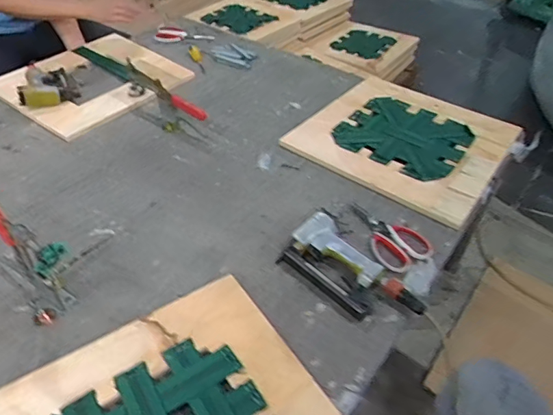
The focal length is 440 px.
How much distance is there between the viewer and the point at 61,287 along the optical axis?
29.78 inches

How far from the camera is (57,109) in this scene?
3.669 ft

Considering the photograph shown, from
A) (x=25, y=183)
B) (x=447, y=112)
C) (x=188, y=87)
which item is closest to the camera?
(x=25, y=183)

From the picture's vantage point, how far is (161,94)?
1.111 metres

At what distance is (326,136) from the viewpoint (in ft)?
3.469

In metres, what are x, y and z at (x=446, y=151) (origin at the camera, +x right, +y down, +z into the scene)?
(0.385, -0.128, 1.004)

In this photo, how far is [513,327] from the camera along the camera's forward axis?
127.3 cm

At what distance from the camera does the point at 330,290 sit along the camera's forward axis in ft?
2.463

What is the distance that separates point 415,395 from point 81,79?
1.255m

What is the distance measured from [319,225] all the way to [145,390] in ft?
1.290

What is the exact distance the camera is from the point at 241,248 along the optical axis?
32.53 inches

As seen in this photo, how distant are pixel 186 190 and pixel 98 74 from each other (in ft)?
1.918

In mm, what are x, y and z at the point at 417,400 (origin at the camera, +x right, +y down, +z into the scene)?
(362, 493, 1136)

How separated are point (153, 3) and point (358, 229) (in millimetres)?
2021

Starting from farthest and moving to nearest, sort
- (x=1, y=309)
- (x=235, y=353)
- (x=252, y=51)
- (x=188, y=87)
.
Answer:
(x=252, y=51) > (x=188, y=87) > (x=1, y=309) > (x=235, y=353)

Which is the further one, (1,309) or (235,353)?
(1,309)

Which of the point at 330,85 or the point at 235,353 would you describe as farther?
the point at 330,85

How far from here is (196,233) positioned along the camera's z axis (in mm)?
853

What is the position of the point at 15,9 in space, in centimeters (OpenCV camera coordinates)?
(-78.0, -59.2, 132.6)

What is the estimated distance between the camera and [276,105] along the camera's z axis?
1181 mm

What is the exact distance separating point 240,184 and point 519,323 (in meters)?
0.937

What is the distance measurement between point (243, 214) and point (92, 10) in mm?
996

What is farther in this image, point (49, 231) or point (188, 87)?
point (188, 87)
